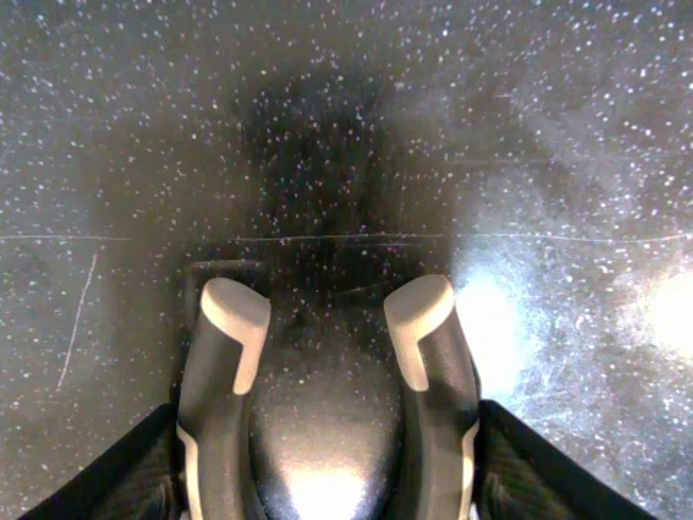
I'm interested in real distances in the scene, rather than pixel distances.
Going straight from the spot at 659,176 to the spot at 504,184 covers 0.030 m.
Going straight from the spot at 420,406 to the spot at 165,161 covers 0.063 m.
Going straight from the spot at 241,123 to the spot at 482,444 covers 0.071 m.
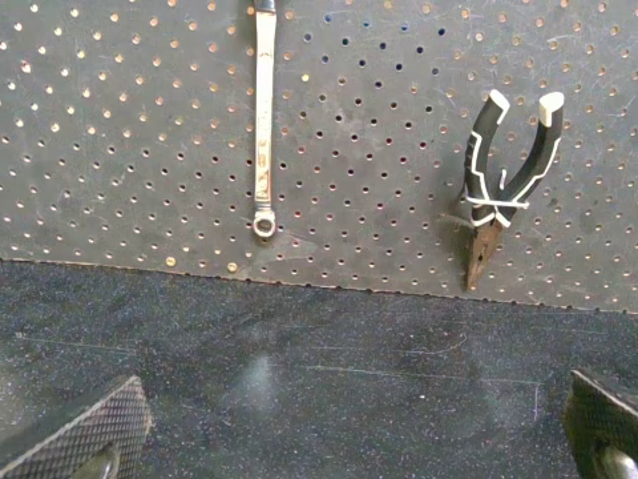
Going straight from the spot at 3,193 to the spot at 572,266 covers 0.474 m.
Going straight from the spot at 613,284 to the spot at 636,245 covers 0.038 m.
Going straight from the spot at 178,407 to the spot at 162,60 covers 0.233 m.
